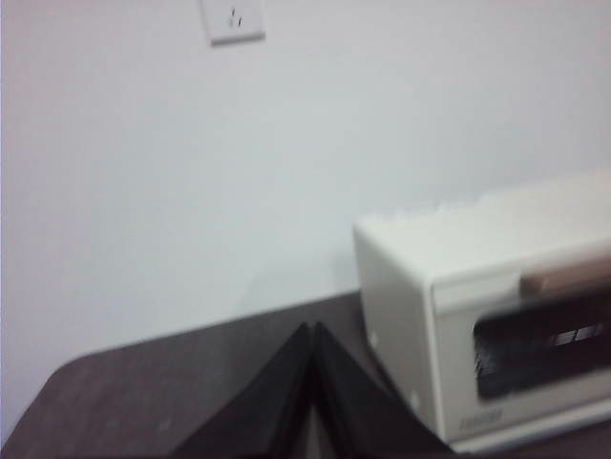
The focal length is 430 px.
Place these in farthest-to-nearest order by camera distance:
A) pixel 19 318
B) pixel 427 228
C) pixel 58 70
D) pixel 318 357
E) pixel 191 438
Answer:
pixel 19 318 → pixel 58 70 → pixel 427 228 → pixel 318 357 → pixel 191 438

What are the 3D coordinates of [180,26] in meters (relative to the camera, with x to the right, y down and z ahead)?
(-0.195, -0.302, 0.646)

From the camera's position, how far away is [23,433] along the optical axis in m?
0.565

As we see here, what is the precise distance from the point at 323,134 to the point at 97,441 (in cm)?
53.6

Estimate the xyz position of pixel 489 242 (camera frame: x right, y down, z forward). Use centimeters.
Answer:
(16.1, 1.1, 39.6)

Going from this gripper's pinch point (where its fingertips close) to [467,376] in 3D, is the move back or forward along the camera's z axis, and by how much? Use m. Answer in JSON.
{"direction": "forward", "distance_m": 0.250}

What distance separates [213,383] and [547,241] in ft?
1.513

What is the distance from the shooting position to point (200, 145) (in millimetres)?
692

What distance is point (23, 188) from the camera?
0.663 meters

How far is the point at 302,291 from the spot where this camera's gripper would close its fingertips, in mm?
674

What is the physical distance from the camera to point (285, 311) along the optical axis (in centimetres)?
78.2

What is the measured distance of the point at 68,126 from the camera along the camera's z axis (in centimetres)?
65.4

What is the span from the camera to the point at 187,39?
0.652 metres

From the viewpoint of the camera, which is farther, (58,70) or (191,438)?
(58,70)

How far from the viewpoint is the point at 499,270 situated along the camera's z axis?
350mm

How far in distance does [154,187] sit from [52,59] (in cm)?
22.7

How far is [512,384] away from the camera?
386 mm

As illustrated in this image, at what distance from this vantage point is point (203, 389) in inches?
23.61

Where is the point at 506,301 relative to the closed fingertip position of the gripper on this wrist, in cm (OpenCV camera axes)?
(15.9, 2.9, 23.6)

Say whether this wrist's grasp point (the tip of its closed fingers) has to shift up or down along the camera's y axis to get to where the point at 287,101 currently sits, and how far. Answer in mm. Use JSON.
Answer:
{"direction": "up", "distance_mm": 236}

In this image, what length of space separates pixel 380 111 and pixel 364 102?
32 mm

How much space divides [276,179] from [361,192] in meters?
0.151

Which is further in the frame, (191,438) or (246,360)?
(246,360)

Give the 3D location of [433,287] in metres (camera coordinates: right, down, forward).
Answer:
(0.096, 0.045, 0.343)

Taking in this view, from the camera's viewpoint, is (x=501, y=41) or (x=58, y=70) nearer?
(x=58, y=70)

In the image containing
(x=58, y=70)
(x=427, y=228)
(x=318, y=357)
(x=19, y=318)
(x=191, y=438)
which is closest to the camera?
(x=191, y=438)

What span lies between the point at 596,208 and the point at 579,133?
0.444 metres
